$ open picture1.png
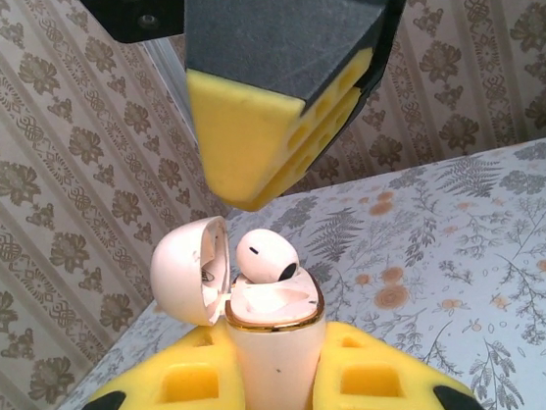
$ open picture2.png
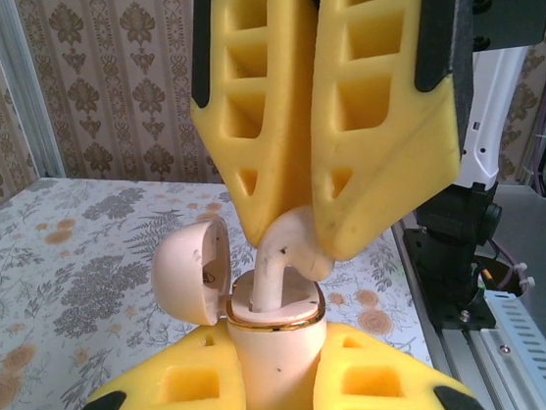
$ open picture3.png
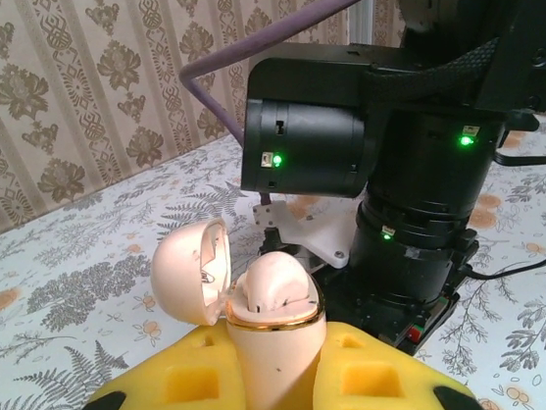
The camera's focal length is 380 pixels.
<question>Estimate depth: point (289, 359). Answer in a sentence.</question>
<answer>The depth is 74 mm.</answer>
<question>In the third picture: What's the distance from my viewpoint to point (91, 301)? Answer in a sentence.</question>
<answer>I'd estimate 392 mm.</answer>
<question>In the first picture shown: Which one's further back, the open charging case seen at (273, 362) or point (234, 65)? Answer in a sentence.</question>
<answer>It's point (234, 65).</answer>
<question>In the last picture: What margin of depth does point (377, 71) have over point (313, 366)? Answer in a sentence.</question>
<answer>It's 81 mm farther away.</answer>
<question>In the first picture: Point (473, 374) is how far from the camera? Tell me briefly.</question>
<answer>Estimated at 325 mm.</answer>
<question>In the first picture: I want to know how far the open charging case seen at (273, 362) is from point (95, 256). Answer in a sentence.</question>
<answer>My estimate is 677 mm.</answer>
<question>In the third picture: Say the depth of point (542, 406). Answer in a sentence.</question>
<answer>Point (542, 406) sits about 263 mm away.</answer>
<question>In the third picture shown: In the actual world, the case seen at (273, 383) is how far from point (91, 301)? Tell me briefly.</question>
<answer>Straight line: 374 mm.</answer>
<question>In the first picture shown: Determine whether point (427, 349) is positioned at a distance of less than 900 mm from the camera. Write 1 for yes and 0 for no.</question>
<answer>1</answer>
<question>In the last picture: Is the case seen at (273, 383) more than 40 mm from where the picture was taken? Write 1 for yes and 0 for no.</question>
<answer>1</answer>
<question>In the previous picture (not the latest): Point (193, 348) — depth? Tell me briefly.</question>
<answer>Approximately 75 mm.</answer>
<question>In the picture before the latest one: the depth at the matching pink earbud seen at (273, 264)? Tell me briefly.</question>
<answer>79 mm, roughly.</answer>
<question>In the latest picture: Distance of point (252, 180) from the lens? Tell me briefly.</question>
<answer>Maybe 176 mm.</answer>
